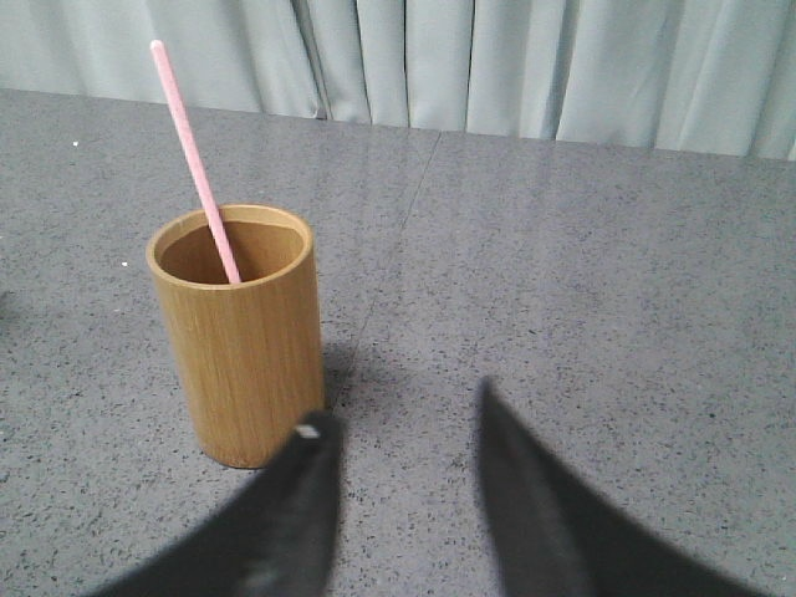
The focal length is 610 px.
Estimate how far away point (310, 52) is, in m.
0.736
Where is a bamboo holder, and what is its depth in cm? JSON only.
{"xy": [245, 340], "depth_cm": 30.2}
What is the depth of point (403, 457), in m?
0.364
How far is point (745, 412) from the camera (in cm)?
39.5
